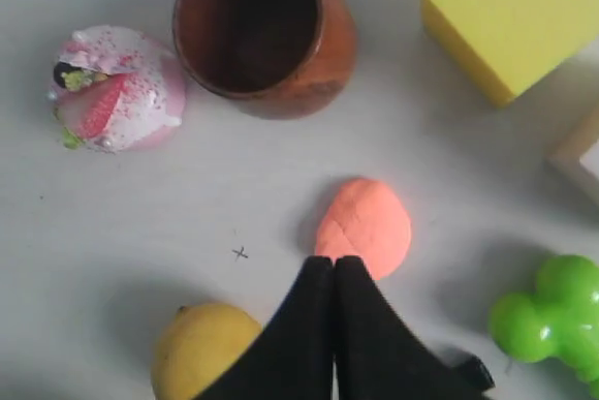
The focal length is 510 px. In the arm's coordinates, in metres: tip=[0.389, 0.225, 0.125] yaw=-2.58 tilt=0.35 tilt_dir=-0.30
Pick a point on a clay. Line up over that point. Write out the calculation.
Clay: at (364, 226)
Going straight down, the gripper lands at: (393, 191)
Error right in the image ≈ -0.013 m
Error up in the image ≈ -0.018 m
Image right, in the arm's axes = (cos(yaw), sin(yaw)) = (cos(-2.58), sin(-2.58)) = (-0.846, -0.533)
Image up, in the arm's axes = (-sin(yaw), cos(yaw)) = (0.533, -0.846)
Move = error right * image right + error up * image up = -0.013 * (-0.846, -0.533) + (-0.018) * (0.533, -0.846) = (0.001, 0.022) m
New position = tip + move = (0.389, 0.225) + (0.001, 0.022) = (0.390, 0.247) m
Distance to move = sqrt(0.001^2 + 0.022^2) = 0.022 m
Lined up to begin with (within 0.02 m)? 0.022 >= 0.02, so no
